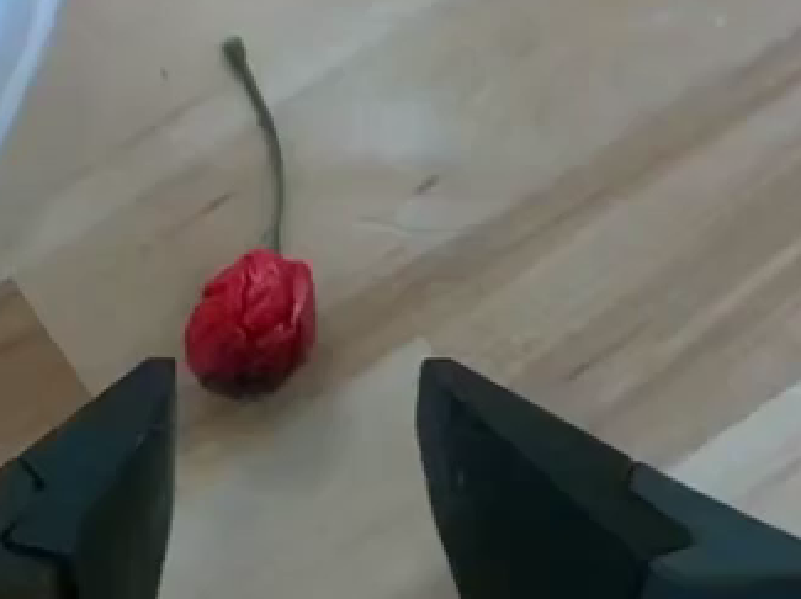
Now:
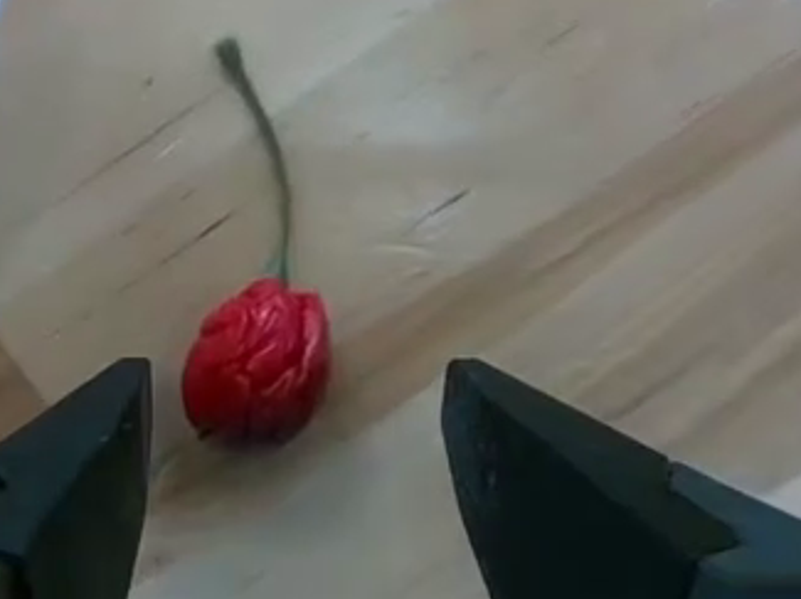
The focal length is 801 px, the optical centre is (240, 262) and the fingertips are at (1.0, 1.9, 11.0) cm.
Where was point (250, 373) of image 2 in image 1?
[246, 327]
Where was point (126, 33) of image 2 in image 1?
[147, 29]
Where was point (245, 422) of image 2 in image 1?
[241, 371]
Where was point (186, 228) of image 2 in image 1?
[193, 202]
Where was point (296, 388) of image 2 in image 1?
[286, 341]
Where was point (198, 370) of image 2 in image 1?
[200, 328]
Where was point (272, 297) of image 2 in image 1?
[267, 263]
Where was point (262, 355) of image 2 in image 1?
[256, 311]
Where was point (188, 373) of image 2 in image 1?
[191, 329]
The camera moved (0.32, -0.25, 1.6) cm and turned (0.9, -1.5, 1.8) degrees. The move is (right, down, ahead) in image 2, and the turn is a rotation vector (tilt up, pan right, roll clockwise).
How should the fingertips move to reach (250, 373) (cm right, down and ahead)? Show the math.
Same point in image 1: (246, 327)
Lens distortion: small
With the camera's turn undone = (246, 327) rotated by (-0.9, 1.5, -1.8) degrees = (269, 339)
Disparity in y = 339 − 373 = -34 px
Pixels from centre = 339 − 262 = 77 px
Depth = (focal length × move down − pixels from centre × move ahead) ÷ disparity = (801 × (-0.25) − 77 × 1.6) ÷ (-34) = (-200.25 − 123.2) ÷ (-34) = -323.45 ÷ (-34) = 9.5 cm
Right of the camera = (x − centre x) × depth ÷ focal length = (250 − 240) × 9.5 ÷ 801 = 0.1 cm
Down from the camera = (y − centre y) × depth ÷ focal length = (373 − 262) × 9.5 ÷ 801 = 1.3 cm
Offset = (right, down, depth) − fingertips = (0.1, 1.3, 9.5) − (1.0, 1.9, 11.0) = (-0.9, -0.6, -1.5) cm
Between the fingers? maybe
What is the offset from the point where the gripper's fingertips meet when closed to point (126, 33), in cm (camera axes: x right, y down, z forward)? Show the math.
Same point in image 1: (147, 29)
Lens distortion: small
With the camera's turn undone = (147, 29) rotated by (-0.9, 1.5, -1.8) degrees = (162, 46)
Disparity in x = 162 − 126 = 36 px
Pixels from centre = 162 − 240 = -78 px
Depth = (focal length × move right − pixels from centre × move ahead) ÷ disparity = (801 × 0.32 − (-78) × 1.6) ÷ 36 = (256.32 − (-124.8)) ÷ 36 = 381.12 ÷ 36 = 10.6 cm
Right of the camera = (x − centre x) × depth ÷ focal length = (126 − 240) × 10.6 ÷ 801 = -1.5 cm
Down from the camera = (y − centre y) × depth ÷ focal length = (33 − 262) × 10.6 ÷ 801 = -3.0 cm
Offset = (right, down, depth) − fingertips = (-1.5, -3.0, 10.6) − (1.0, 1.9, 11.0) = (-2.5, -4.9, -0.4) cm
Between the fingers? no
